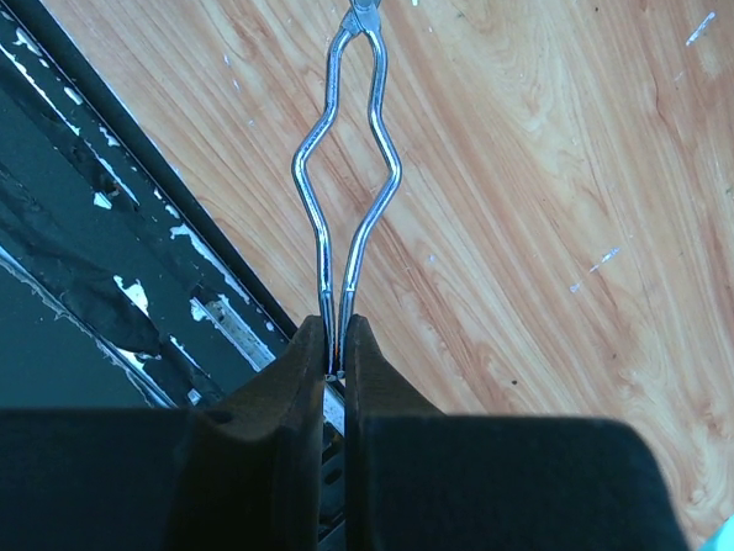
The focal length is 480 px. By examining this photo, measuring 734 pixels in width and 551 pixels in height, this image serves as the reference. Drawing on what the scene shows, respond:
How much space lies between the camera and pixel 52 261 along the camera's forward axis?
196mm

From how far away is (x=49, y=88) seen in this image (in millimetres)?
184

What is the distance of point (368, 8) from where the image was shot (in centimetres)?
14.7

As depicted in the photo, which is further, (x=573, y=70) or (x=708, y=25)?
(x=708, y=25)

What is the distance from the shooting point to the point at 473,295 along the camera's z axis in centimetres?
27.3

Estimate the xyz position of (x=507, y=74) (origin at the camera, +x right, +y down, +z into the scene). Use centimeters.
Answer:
(7.3, -10.5, 24.8)

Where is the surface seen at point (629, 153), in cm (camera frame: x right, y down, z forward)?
(15.8, -7.4, 28.8)

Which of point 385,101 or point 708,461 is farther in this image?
point 708,461

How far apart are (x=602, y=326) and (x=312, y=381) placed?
0.892ft

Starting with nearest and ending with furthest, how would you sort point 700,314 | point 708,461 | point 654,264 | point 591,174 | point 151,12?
point 151,12 < point 591,174 < point 654,264 < point 700,314 < point 708,461

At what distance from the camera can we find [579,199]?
0.283m

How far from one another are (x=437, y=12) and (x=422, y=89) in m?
0.036

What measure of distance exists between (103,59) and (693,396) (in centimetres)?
42.9

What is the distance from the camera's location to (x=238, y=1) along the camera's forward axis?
0.199 m

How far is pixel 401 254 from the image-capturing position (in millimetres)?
252

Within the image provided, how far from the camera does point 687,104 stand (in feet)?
0.964

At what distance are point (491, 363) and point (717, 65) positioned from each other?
23.1 cm

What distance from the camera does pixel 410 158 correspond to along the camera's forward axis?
9.49 inches

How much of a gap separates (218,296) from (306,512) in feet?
0.533

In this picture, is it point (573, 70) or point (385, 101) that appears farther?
point (573, 70)

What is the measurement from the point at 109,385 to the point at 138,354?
0.018 meters

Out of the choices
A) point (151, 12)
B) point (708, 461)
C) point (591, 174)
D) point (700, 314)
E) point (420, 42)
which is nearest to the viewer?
point (151, 12)

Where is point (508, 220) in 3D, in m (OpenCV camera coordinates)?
(0.079, -0.031, 0.269)
